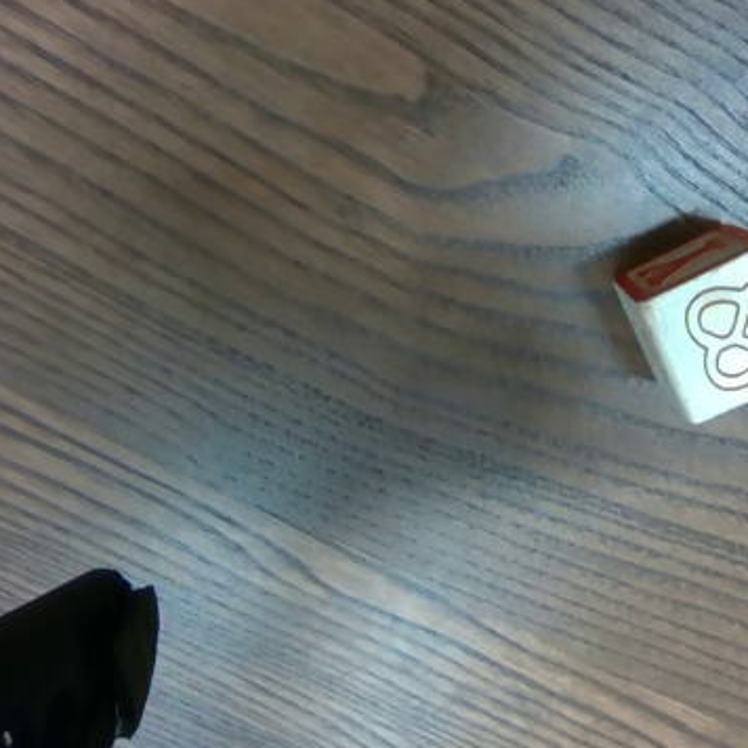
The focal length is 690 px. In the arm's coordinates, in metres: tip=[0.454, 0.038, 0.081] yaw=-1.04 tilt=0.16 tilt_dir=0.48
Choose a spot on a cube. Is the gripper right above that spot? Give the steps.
Cube: at (707, 297)
Spot straight below the gripper: (463, 405)
Offset right in the image ≈ 0.049 m
Offset up in the image ≈ 0.035 m
Image right, in the arm's axes = (cos(yaw), sin(yaw)) = (cos(-1.04), sin(-1.04)) = (0.506, -0.862)
Image up, in the arm's axes = (-sin(yaw), cos(yaw)) = (0.862, 0.506)
Move = offset right × image right + offset up × image up = 0.049 × (0.506, -0.862) + 0.035 × (0.862, 0.506) = (0.055, -0.025) m
Target = tip + move = (0.454, 0.038) + (0.055, -0.025) = (0.509, 0.013) m
Distance to move = √(0.055² + (-0.025)²) = 0.060 m
Lined up (within 0.02 m)? 0.060 ≥ 0.02, so no
